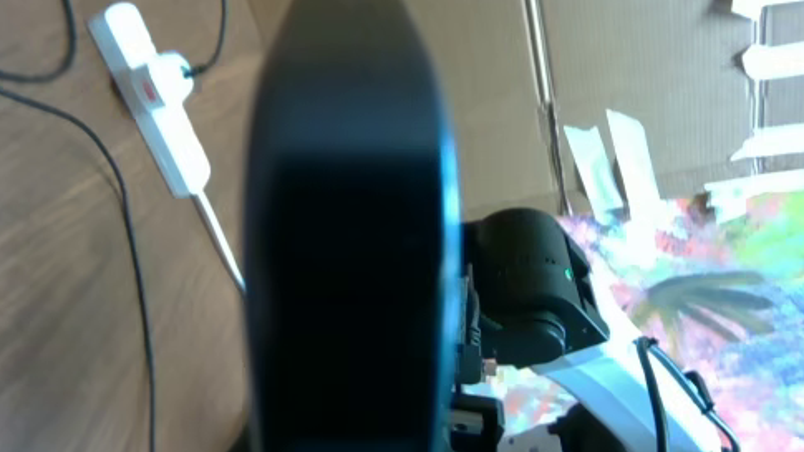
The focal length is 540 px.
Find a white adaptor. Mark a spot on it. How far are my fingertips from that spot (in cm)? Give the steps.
Where the fingertips would meet: pixel (344, 370), depth ~ 9.5 cm
White adaptor: pixel (154, 85), depth ~ 51.8 cm
Ahead = object depth - fingertip depth = 51.8 - 9.5 = 42.3 cm
Right of the fingertips ~ -18.7 cm
Down from the fingertips ~ -12.5 cm
Distance = sqrt(ahead**2 + right**2 + down**2) = sqrt(42.3**2 + (-18.7)**2 + (-12.5)**2) = 47.9 cm
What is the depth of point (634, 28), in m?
0.802
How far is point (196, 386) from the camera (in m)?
0.572
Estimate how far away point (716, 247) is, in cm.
96.1
